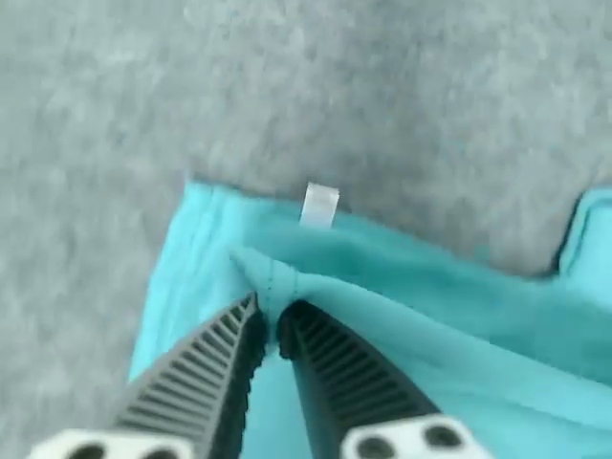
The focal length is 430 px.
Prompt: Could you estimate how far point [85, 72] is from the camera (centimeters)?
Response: Maybe 18.1 centimeters.

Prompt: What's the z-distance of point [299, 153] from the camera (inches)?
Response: Approximately 7.6 inches.

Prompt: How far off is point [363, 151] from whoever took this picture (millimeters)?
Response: Roughly 194 millimeters from the viewpoint.

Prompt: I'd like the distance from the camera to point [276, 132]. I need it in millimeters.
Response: I'd estimate 190 millimeters.

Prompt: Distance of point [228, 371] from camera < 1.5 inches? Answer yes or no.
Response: no

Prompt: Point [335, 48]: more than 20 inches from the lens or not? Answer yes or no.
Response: no

